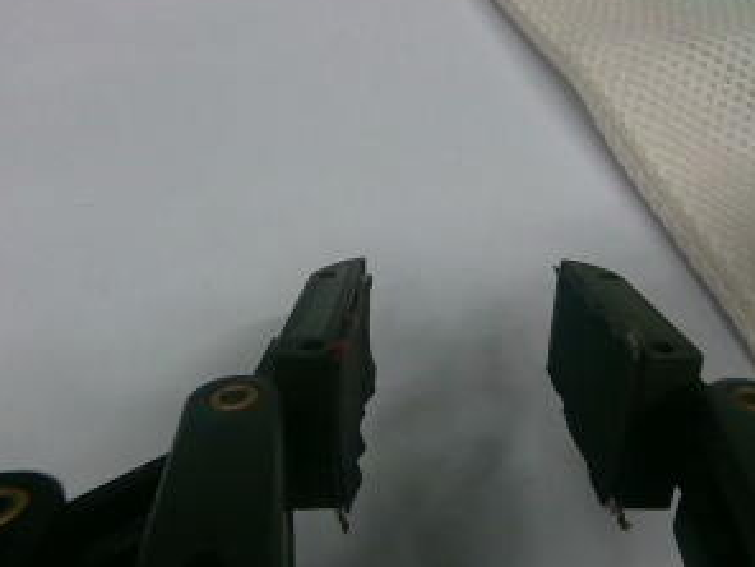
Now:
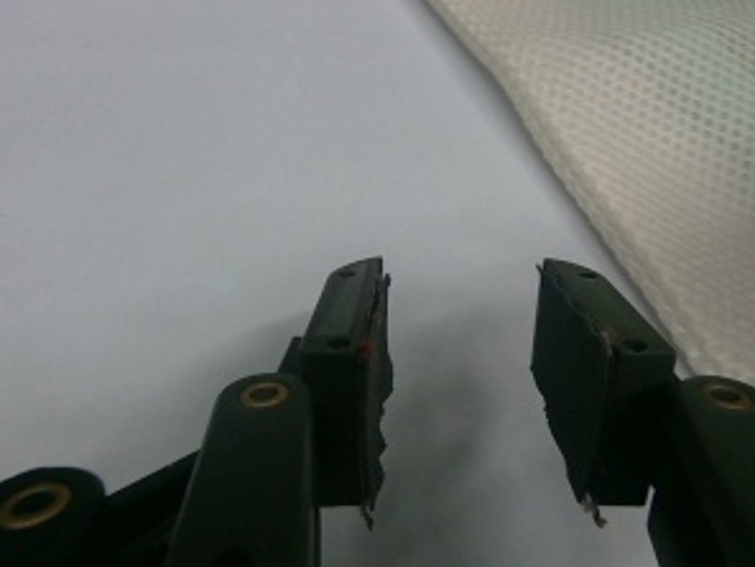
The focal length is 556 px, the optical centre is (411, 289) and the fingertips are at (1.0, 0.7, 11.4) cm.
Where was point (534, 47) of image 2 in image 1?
[608, 47]
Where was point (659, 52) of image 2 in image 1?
[739, 53]
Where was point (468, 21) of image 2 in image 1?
[539, 21]
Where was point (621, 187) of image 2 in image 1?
[697, 191]
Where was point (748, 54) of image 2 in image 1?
out of view
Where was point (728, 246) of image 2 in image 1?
out of view
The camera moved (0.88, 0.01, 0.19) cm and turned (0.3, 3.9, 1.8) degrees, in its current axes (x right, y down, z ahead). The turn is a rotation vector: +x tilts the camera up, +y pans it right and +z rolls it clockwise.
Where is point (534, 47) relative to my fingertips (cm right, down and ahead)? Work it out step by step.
In image 1: (608, 47)
Lens distortion: small
Without the rotation = (608, 47) rotated by (-0.3, -3.9, -1.8) degrees = (559, 50)
Disparity in x = 559 - 534 = 25 px
Pixels from centre = 559 - 411 = 148 px
Depth = (focal length * move right - pixels from centre * move ahead) / disparity = (556 * 0.88 - 148 * 0.19) / 25 = (489.28 - 28.12) / 25 = 461.16 / 25 = 18.4 cm
Right of the camera = (x - centre x) * depth / focal length = (534 - 411) * 18.4 / 556 = 4.1 cm
Down from the camera = (y - centre y) * depth / focal length = (47 - 289) * 18.4 / 556 = -8.0 cm
Offset = (right, down, depth) - fingertips = (4.1, -8.0, 18.4) - (1.0, 0.7, 11.4) = (3.1, -8.7, 7.0) cm
Between the fingers? no
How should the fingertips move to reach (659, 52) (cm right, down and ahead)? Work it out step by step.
In image 1: (739, 53)
Lens distortion: small, but the shift is too small to rely on once the turn is undone
Depth ≈ 18.2 cm
Right of the camera = (x - centre x) * depth / focal length = (659 - 411) * 18.2 / 556 = 8.1 cm
Down from the camera = (y - centre y) * depth / focal length = (52 - 289) * 18.2 / 556 = -7.8 cm
Offset = (right, down, depth) - fingertips = (8.1, -7.8, 18.2) - (1.0, 0.7, 11.4) = (7.1, -8.5, 6.8) cm
Between the fingers? no
